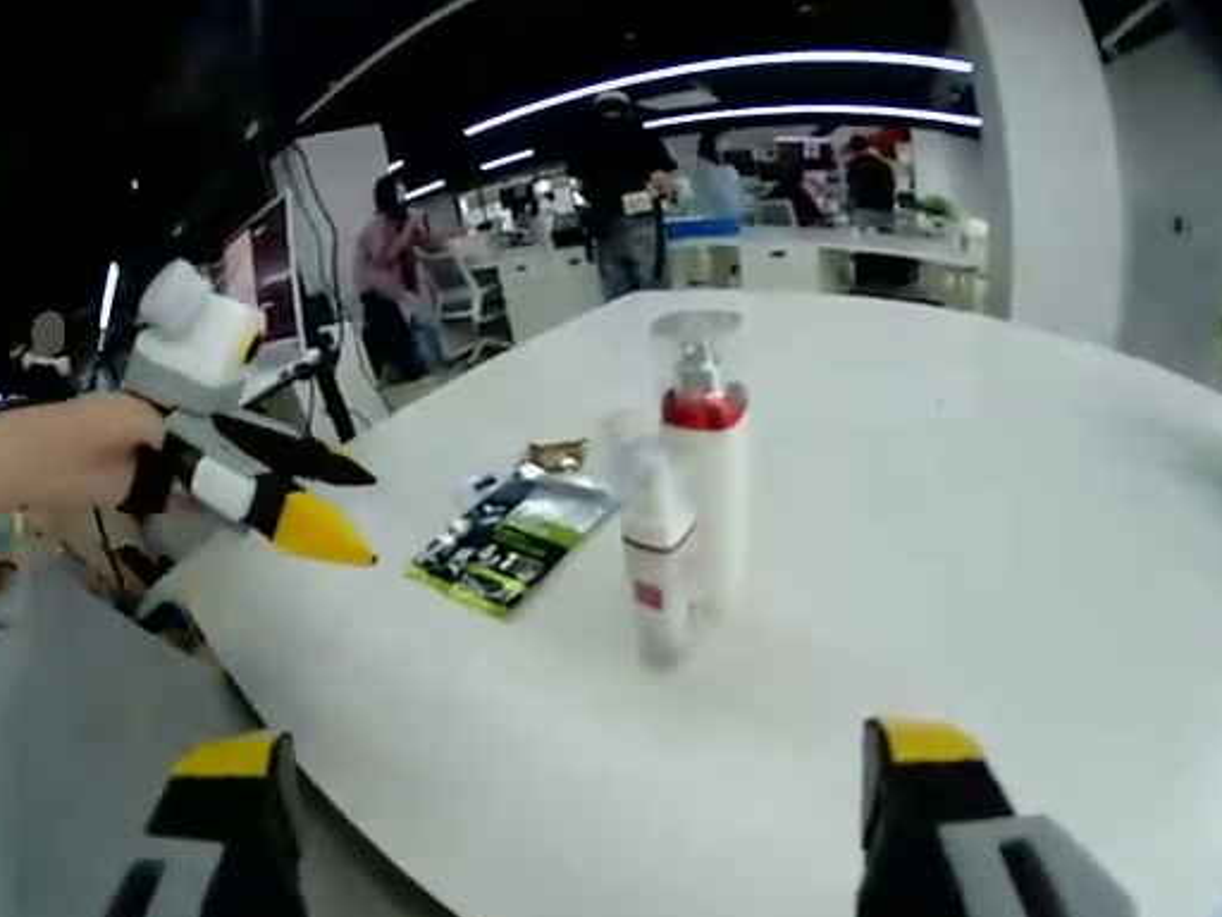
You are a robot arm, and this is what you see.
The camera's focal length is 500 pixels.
How wide is the smaller white bottle located at (x=655, y=507), for grasping purposes, in inches?
Answer: 1.2
Tell me the distance from the camera to the smaller white bottle located at (x=655, y=507). (Unit: inches)
Answer: 8.3
